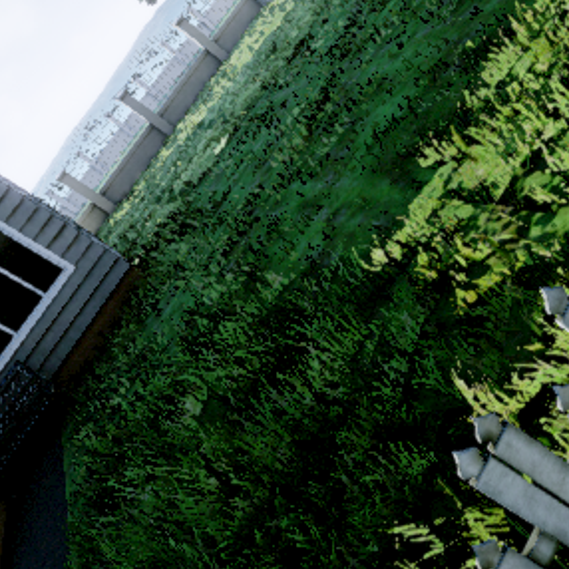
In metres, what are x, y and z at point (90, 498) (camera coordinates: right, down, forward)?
(-1.88, 2.06, 6.72)

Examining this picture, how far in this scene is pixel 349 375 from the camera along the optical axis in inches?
170

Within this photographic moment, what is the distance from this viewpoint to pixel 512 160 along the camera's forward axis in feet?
13.3

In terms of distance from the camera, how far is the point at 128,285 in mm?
11088

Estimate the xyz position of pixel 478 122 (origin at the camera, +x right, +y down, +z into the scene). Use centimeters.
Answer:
(150, -126, 470)

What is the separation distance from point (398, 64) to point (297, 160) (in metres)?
1.81

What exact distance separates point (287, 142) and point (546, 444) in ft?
22.3

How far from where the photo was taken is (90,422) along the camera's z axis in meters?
8.82

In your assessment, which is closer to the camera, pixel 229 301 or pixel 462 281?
pixel 462 281

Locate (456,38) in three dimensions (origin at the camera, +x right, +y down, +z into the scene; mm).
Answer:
(1633, -2327, 5677)

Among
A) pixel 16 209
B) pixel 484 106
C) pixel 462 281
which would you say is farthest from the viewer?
pixel 16 209

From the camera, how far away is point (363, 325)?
4.49m

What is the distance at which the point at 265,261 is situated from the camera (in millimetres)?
6871

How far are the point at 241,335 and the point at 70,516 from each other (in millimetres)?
3172

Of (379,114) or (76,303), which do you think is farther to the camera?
(76,303)

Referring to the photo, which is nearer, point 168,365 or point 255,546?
point 255,546

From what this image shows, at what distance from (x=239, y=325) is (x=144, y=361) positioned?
2.52m

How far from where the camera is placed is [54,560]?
7.09 meters

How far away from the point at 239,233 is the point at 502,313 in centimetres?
512

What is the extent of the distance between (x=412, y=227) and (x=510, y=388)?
6.09ft

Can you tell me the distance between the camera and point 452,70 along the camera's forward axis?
5.64m

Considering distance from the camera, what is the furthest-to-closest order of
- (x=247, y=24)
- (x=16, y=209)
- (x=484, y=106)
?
(x=247, y=24), (x=16, y=209), (x=484, y=106)

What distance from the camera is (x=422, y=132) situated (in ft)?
17.8
